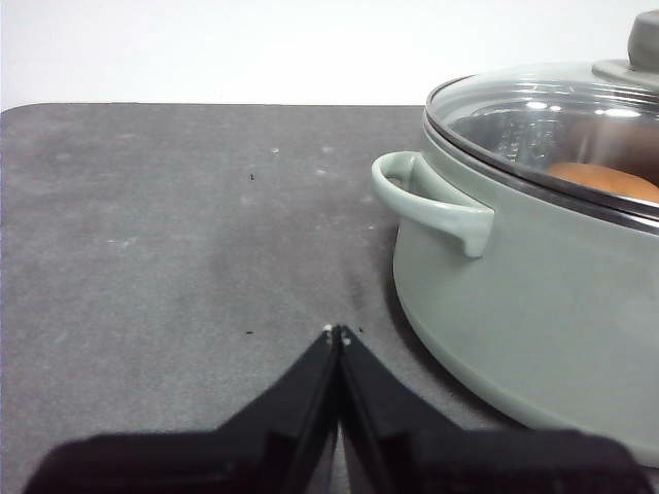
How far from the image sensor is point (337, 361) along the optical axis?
10.9cm

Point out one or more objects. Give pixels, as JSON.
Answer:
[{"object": "orange-brown oval potato", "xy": [608, 182]}]

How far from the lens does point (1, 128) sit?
0.60 meters

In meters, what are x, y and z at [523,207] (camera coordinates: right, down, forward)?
(0.077, -0.017, 0.193)

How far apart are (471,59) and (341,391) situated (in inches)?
29.45

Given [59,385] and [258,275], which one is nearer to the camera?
[59,385]

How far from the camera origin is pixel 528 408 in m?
0.22

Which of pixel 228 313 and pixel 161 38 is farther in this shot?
pixel 161 38

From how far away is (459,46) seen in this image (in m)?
0.73

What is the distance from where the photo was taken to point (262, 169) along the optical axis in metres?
0.53

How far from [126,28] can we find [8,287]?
0.48 metres

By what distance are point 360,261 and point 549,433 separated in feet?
1.06

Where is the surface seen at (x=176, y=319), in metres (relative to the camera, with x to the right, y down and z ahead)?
(-0.107, 0.048, 0.312)

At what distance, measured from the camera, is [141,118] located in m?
0.66

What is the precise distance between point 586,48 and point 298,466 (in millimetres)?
872

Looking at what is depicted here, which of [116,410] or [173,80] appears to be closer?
[116,410]

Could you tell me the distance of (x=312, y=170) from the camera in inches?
20.89

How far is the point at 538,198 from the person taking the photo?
0.19m
